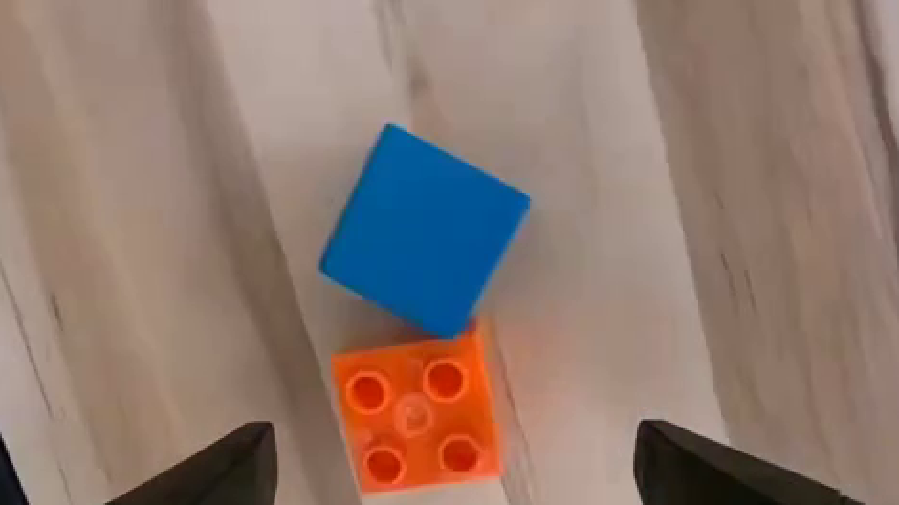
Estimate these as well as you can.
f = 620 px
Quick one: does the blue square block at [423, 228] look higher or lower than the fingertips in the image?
Higher.
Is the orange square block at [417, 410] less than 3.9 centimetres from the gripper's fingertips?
Yes.
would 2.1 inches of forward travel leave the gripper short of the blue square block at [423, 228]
No.
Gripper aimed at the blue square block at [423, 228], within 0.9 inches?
No.
